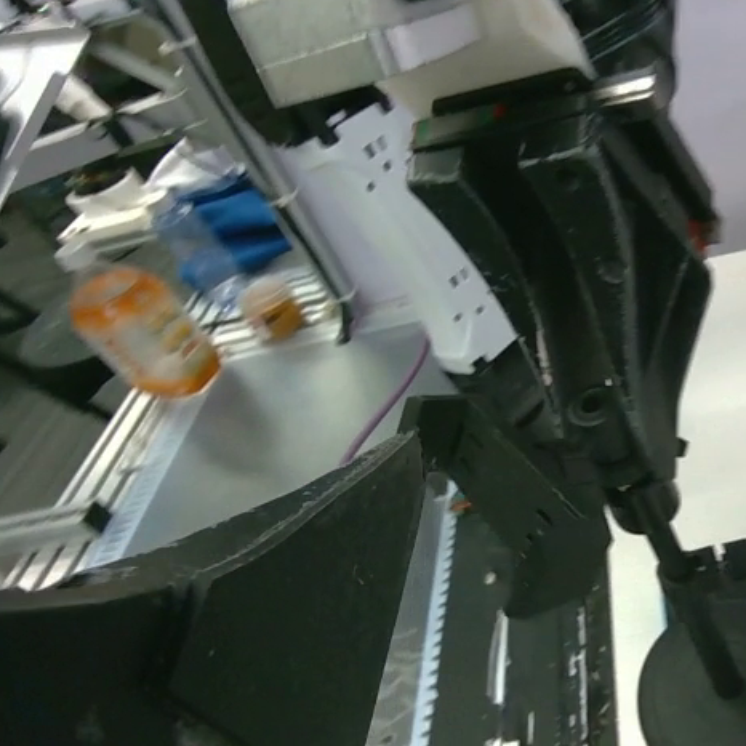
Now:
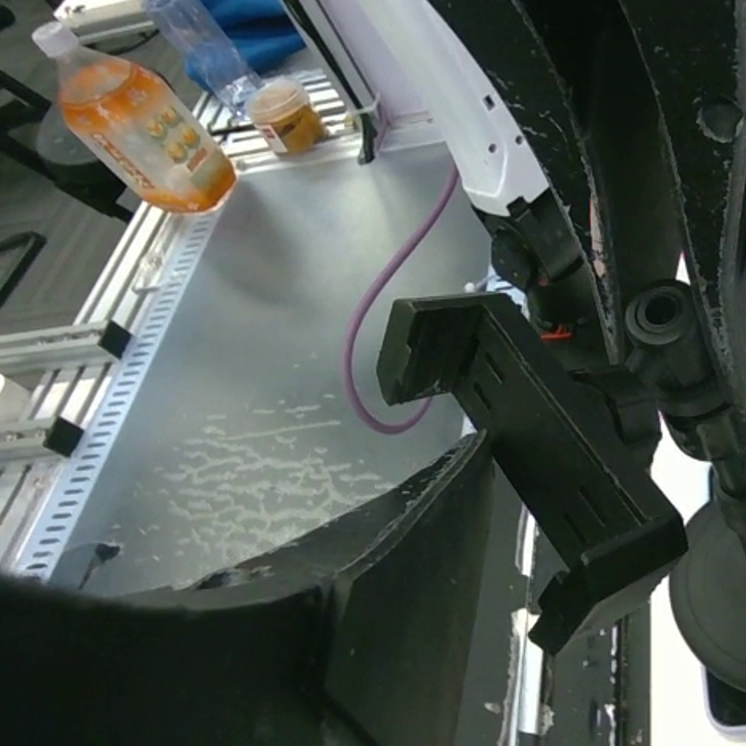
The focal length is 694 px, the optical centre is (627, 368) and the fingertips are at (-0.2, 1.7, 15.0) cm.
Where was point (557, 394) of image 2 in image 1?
[520, 448]
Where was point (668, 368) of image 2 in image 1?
[600, 447]
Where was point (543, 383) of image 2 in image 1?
[510, 442]
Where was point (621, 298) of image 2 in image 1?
[564, 400]
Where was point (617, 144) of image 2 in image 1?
[552, 294]
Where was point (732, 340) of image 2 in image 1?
[643, 419]
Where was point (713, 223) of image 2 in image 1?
[617, 335]
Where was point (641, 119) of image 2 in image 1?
[566, 278]
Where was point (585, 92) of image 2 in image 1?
[529, 262]
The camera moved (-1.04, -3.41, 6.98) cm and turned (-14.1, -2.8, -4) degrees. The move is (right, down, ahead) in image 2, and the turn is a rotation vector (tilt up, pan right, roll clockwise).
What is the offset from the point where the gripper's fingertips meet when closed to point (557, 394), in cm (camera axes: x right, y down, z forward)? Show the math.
Same point in image 1: (520, 448)
Lens distortion: small
Corrected for the turn = (520, 448) rotated by (14.1, 2.8, 4) degrees = (555, 270)
Shift in y = 270 − 394 = -124 px
Pixels from centre = 270 − 368 = -98 px
Depth = (focal length × move down − pixels from centre × move ahead) / shift = (694 × (-3.41) − (-98) × 6.98) / (-124) = (-2366.54 − (-684.04)) / (-124) = -1682.5 / (-124) = 13.6 cm
Right of the camera = (x − centre x) × depth / focal length = (557 − 627) × 13.6 / 694 = -1.4 cm
Down from the camera = (y − centre y) × depth / focal length = (394 − 368) × 13.6 / 694 = 0.5 cm
From the fingertips = (right, down, depth) − fingertips = (-1.4, 0.5, 13.6) − (-0.2, 1.7, 15.0) = (-1.2, -1.2, -1.4) cm
Would closing now pinch that exact spot? maybe
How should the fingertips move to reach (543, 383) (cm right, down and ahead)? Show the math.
Same point in image 1: (510, 442)
Lens distortion: small
Corrected for the turn = (510, 442) rotated by (14.1, 2.8, 4) degrees = (545, 263)
Shift in y = 263 − 383 = -120 px
Pixels from centre = 263 − 368 = -105 px
Depth = (focal length × move down − pixels from centre × move ahead) / shift = (694 × (-3.41) − (-105) × 6.98) / (-120) = (-2366.54 − (-732.9)) / (-120) = -1633.64 / (-120) = 13.6 cm
Right of the camera = (x − centre x) × depth / focal length = (543 − 627) × 13.6 / 694 = -1.6 cm
Down from the camera = (y − centre y) × depth / focal length = (383 − 368) × 13.6 / 694 = 0.3 cm
From the fingertips = (right, down, depth) − fingertips = (-1.6, 0.3, 13.6) − (-0.2, 1.7, 15.0) = (-1.4, -1.4, -1.4) cm
Would closing now pinch that exact spot? no
